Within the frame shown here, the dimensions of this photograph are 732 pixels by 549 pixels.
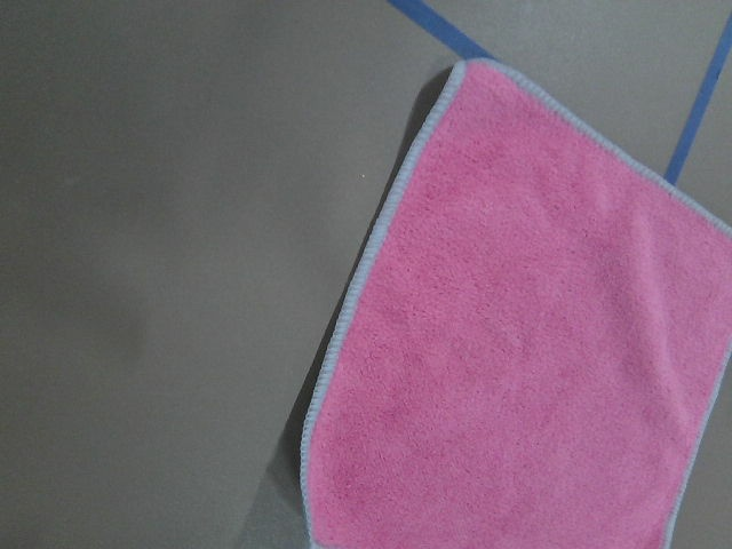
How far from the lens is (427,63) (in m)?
0.236

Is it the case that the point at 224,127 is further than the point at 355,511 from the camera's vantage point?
No

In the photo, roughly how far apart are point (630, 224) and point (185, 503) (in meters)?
0.251

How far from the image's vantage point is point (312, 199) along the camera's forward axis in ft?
0.729

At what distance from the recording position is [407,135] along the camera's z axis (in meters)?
0.235

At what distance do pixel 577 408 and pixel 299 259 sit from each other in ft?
0.553

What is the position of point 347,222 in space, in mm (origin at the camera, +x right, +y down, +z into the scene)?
(-8, -23, 229)

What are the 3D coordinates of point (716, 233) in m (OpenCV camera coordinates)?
(0.200, -0.025, 0.302)

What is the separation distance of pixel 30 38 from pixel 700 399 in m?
0.374

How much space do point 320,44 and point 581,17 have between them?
13.7 cm

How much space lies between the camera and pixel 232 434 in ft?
0.718

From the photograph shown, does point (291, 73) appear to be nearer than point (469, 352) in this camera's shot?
Yes

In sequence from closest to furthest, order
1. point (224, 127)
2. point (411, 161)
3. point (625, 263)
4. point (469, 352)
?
point (224, 127) → point (411, 161) → point (469, 352) → point (625, 263)

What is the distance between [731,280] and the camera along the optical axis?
311 mm

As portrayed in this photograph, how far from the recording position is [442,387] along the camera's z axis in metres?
0.249

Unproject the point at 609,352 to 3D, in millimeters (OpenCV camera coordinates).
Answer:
(130, 41, 283)

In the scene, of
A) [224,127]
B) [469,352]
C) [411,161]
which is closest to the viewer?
[224,127]

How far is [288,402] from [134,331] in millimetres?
69

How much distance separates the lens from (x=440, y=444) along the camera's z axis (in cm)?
25.1

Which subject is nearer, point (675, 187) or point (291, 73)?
point (291, 73)

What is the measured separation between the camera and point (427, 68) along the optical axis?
0.236 metres

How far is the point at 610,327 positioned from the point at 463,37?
165 mm

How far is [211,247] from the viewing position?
8.24 inches
